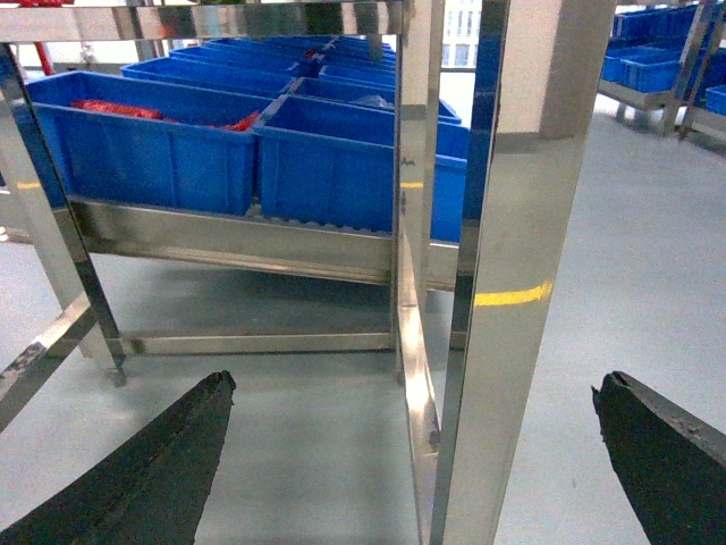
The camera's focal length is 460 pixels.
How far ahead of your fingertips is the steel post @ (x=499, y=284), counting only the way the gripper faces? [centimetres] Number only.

11.1

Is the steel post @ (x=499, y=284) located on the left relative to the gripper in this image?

Nope.

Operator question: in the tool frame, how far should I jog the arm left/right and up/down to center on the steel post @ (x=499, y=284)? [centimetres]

right 5.0 and down 3.8

